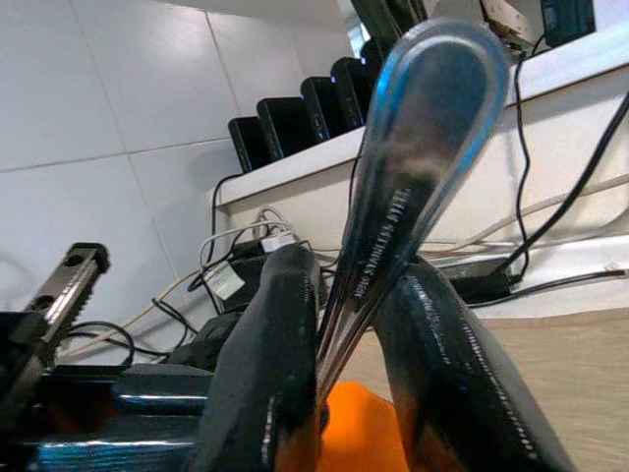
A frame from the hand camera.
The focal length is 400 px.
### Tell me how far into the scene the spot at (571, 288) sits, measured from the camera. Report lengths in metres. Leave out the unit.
0.406

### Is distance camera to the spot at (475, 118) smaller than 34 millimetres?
nope

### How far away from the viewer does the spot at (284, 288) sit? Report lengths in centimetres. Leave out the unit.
7.5

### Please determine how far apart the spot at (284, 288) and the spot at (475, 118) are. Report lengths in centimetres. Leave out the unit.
4.6

